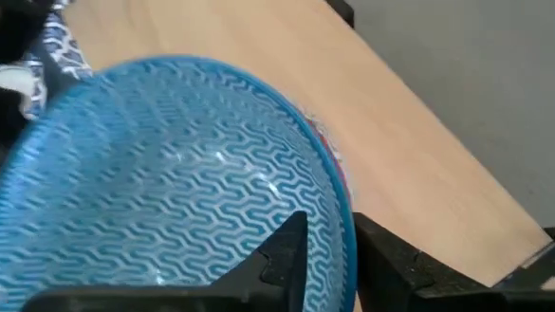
Q: Along the gripper's axis, how far is the top bowl @ (174,190) ahead of the jaws (millimetres)?
A: 38 millimeters
Q: How far is the top bowl @ (174,190) laterally from where the fingertips are (millimetres)?
A: 71 millimeters left
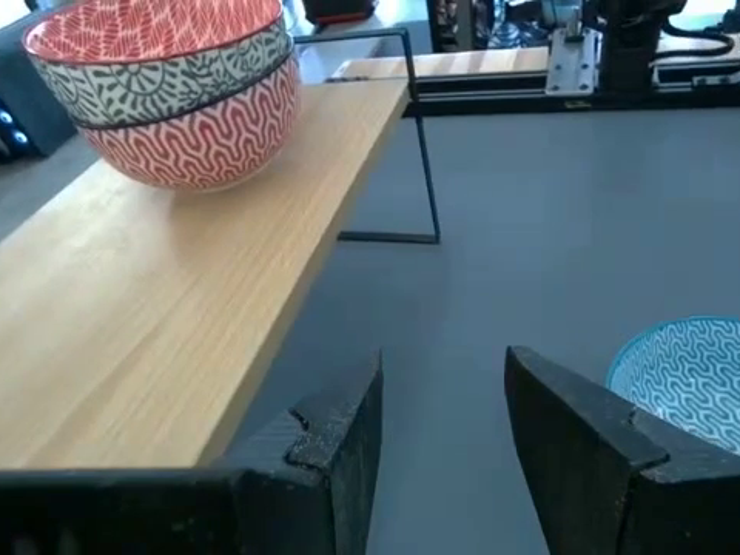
Q: Along the gripper's axis, how far is the red bowl @ (204,134) ahead of the jaws (millimetres)?
A: 139 millimeters
Q: How far is the red bowl @ (204,134) laterally from where the fingertips are (millimetres)?
A: 99 millimeters left
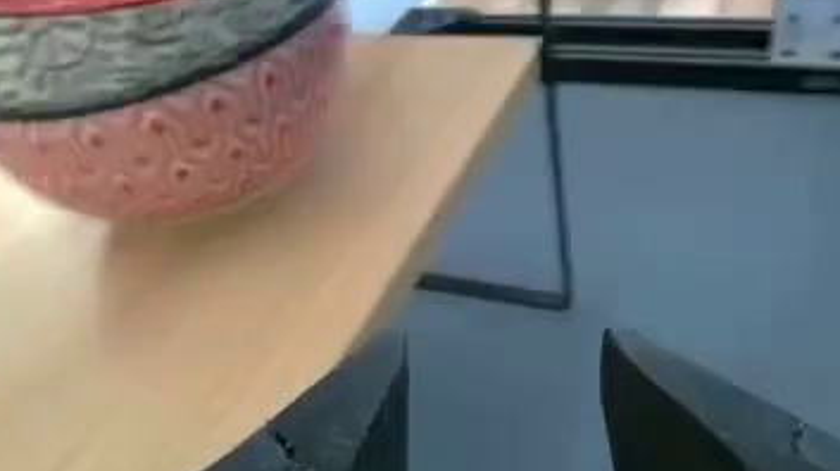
Q: Along the gripper's axis, how far is the red bowl @ (120,34) ahead of the jaws (millimetres)?
A: 84 millimeters
Q: How far is the red bowl @ (120,34) laterally from where the fingertips are (millimetres)?
A: 83 millimeters left
